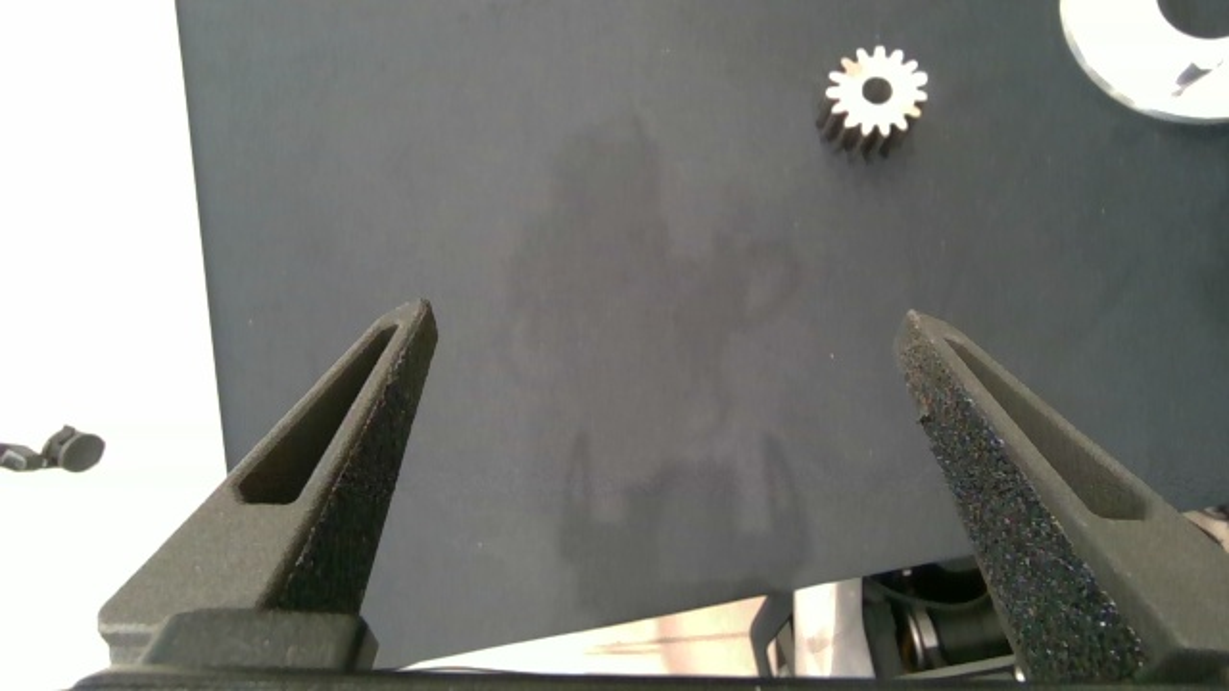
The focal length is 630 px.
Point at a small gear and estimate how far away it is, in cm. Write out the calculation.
Location: (876, 95)
Edges: (862, 151), (886, 51)
Apparent size = √((886 - 862)² + (151 - 51)²) = 103 px
Real size ≈ 5.2 cm
Depth = focal length × real size / apparent size = 630 × 5.2 / 103 = 31.8 cm
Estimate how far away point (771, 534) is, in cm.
32.6
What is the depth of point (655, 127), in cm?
36.5
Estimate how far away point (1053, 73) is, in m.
0.348
